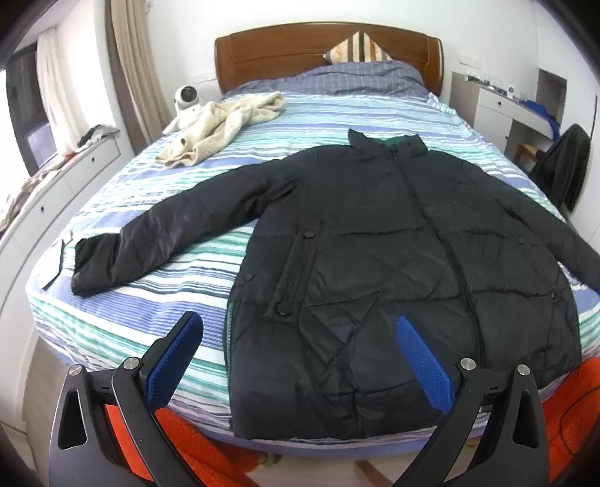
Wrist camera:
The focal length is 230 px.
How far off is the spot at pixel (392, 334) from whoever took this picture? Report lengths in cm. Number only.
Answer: 18.2
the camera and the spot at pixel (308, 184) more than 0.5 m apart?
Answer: no
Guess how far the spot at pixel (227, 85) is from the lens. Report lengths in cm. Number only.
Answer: 144.7
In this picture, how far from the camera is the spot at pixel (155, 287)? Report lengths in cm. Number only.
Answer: 27.2
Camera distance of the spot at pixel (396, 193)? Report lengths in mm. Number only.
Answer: 361
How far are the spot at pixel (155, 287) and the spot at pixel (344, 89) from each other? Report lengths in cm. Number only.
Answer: 142.6
